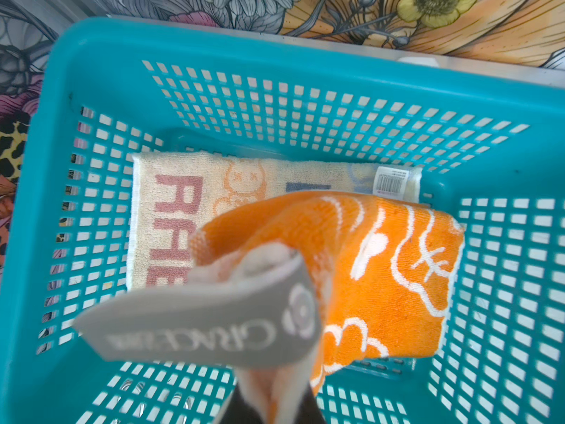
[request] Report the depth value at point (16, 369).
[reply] The depth is 149 millimetres.
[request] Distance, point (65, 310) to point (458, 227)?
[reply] 306 millimetres
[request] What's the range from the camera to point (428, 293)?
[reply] 195 millimetres or so.
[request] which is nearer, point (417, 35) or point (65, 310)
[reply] That would be point (65, 310).
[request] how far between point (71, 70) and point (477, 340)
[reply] I get 341 millimetres.
